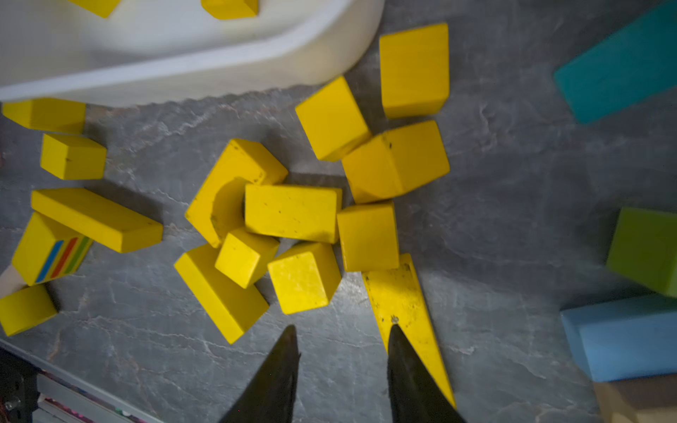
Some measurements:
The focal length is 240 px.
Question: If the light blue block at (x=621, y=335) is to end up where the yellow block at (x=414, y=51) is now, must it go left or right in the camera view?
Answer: left

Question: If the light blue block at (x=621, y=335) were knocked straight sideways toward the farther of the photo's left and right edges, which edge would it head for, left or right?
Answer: left

